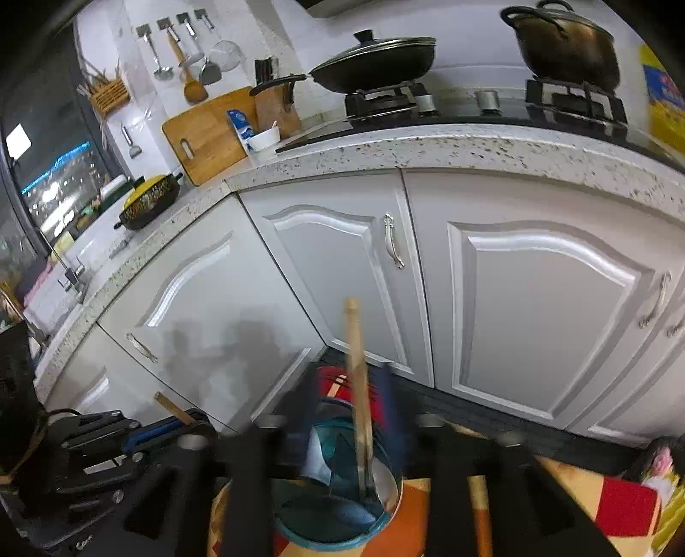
how far is the spot at pixel x=352, y=271 from the spot at pixel x=277, y=437 in real life
[inches] Leave out the unit. 19.6
Give me the range from the camera to the spot at pixel x=462, y=388. [inches] Leave out the unit. 26.1
Work out how much farther the spot at pixel x=527, y=357 lies from the camera than the spot at pixel x=277, y=437 does. [inches] Leave out the unit. 13.4
What's the distance to the spot at pixel x=216, y=260 from the camera position? [inches] Leave out the unit. 23.5
Is the spot at pixel x=352, y=271 or is the spot at pixel x=478, y=159 the farther one from the camera? spot at pixel x=352, y=271
Depth to the spot at pixel x=445, y=146, please. [inches] Leave out the unit. 9.3
How far is it from the spot at pixel x=478, y=159 over to the spot at pixel x=445, y=146? [inches] Leave out the unit. 1.5
